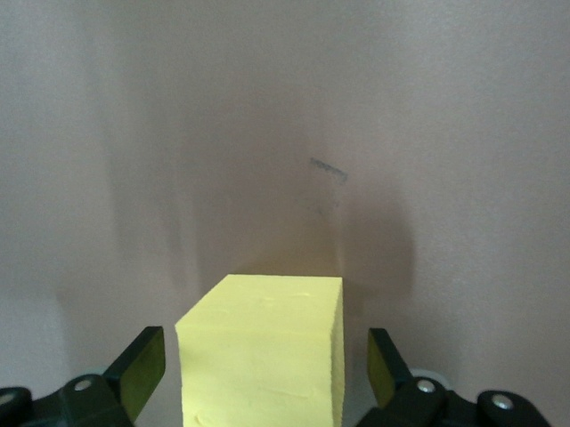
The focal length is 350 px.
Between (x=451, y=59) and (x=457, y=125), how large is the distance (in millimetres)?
29

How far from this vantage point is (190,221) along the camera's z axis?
0.189 metres

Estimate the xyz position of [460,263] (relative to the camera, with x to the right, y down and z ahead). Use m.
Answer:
(0.082, 0.022, 0.163)

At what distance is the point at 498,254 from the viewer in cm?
15.9

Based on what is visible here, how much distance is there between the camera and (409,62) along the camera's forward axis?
15.4 cm

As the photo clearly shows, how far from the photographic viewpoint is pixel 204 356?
0.128 metres

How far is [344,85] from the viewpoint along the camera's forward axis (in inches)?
6.36

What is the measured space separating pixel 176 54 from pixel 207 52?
1.7cm

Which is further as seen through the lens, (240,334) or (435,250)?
(435,250)

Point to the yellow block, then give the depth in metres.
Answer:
(263, 357), 0.123 metres

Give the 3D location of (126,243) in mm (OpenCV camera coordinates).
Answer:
(-94, 15, 200)

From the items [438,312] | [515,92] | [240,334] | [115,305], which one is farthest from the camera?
[115,305]

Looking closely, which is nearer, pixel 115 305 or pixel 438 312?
pixel 438 312

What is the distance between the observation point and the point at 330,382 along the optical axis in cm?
12.1

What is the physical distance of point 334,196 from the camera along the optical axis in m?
0.171

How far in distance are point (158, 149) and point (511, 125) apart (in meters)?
0.172

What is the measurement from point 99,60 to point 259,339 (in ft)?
0.559

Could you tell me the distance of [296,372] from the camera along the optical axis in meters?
0.122
